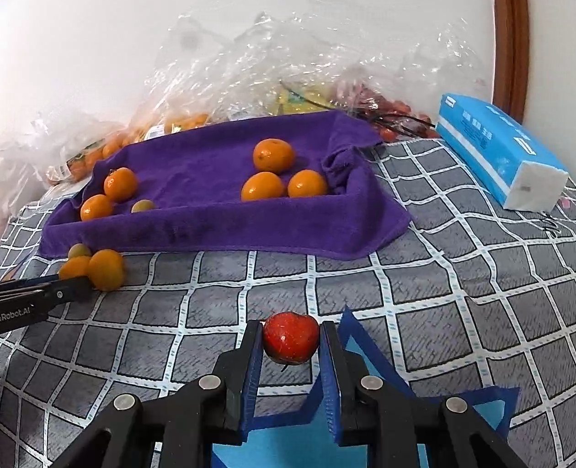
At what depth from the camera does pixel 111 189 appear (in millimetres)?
284

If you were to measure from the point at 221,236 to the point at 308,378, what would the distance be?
12.1 cm

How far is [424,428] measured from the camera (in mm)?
57

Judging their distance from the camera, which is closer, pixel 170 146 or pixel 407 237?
pixel 407 237

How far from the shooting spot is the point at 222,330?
0.517 ft

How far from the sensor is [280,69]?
0.362m

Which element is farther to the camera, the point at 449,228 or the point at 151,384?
the point at 449,228

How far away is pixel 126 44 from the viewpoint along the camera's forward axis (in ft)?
1.280

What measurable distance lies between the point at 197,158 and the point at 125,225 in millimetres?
175

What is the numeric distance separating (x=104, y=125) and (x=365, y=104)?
1.481 feet

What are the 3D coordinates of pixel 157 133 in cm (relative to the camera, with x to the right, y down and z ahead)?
(-21.9, -17.4, 41.9)

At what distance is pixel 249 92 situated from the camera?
0.385 meters

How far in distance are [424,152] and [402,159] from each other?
0.028m

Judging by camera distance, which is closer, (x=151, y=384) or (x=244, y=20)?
(x=151, y=384)

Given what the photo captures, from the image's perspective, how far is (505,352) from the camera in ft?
0.359

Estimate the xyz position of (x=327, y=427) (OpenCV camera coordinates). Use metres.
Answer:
(0.017, 0.086, 0.103)

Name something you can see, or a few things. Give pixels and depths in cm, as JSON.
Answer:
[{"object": "blue tissue pack", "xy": [500, 152], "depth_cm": 19.2}, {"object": "red strawberry", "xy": [291, 337], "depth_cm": 10.5}]

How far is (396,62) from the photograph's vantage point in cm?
36.9
